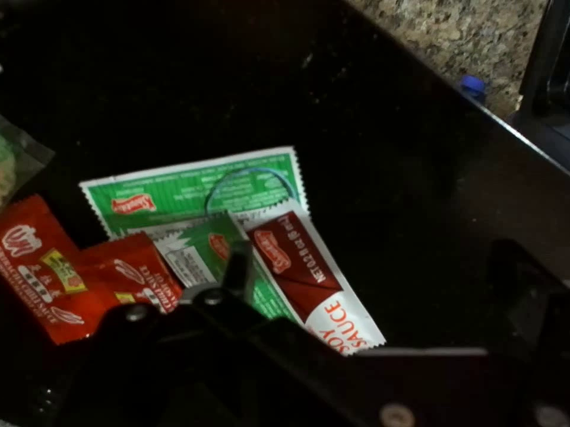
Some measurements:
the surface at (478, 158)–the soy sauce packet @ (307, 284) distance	9 centimetres
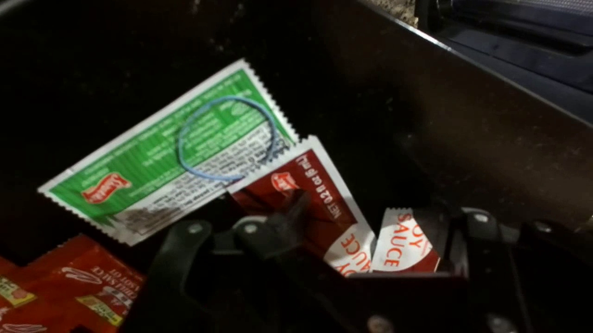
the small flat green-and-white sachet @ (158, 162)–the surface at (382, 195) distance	10 centimetres
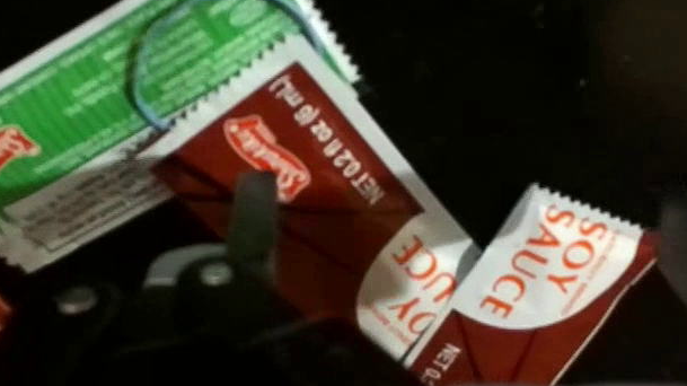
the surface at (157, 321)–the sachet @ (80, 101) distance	7 centimetres
